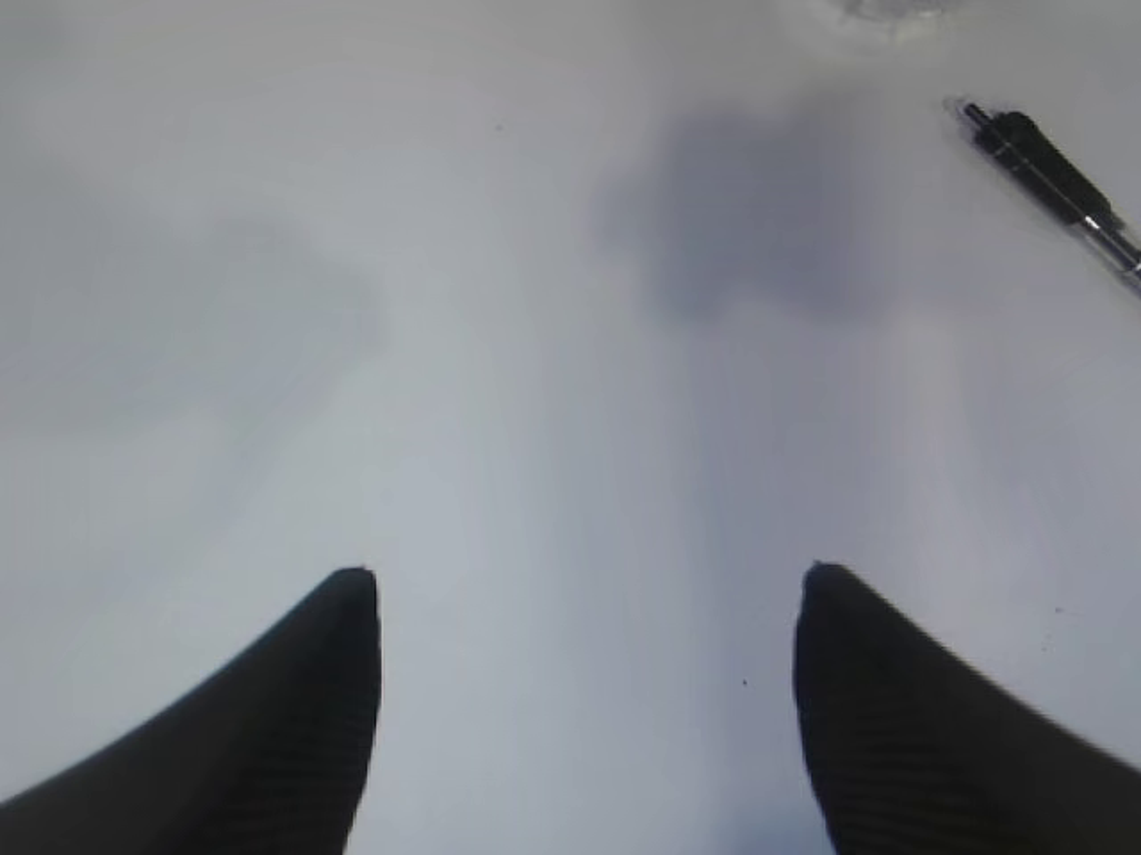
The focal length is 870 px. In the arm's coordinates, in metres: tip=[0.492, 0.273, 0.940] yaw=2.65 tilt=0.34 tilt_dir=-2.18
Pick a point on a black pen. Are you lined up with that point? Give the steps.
Black pen: at (1008, 138)
Where the gripper would land: (557, 479)
Error right in the image: about 0.142 m
Error up in the image: about 0.111 m
Image right, in the arm's axes = (cos(yaw), sin(yaw)) = (cos(2.65), sin(2.65)) = (-0.882, 0.472)
Image up, in the arm's axes = (-sin(yaw), cos(yaw)) = (-0.472, -0.882)
Move = error right * image right + error up * image up = 0.142 * (-0.882, 0.472) + 0.111 * (-0.472, -0.882) = (-0.178, -0.031) m
Goal = tip + move = (0.492, 0.273) + (-0.178, -0.031) = (0.314, 0.242) m
Length of the move = sqrt((-0.178)^2 + (-0.031)^2) = 0.181 m
Lined up (within 0.02 m)? 0.181 >= 0.02, so no
